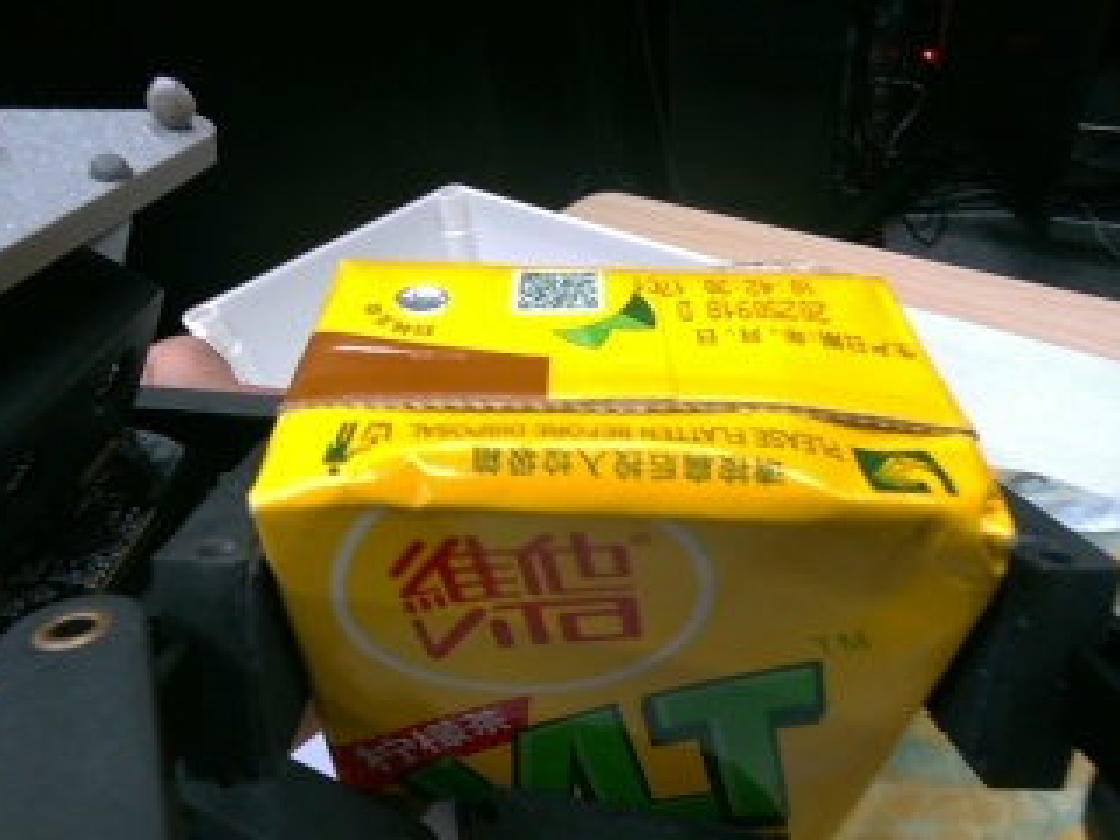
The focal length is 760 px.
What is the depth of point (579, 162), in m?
1.548
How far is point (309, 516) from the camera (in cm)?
6.3
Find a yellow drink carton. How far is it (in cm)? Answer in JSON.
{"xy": [624, 579], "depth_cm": 6.6}
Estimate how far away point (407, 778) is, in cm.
8.5
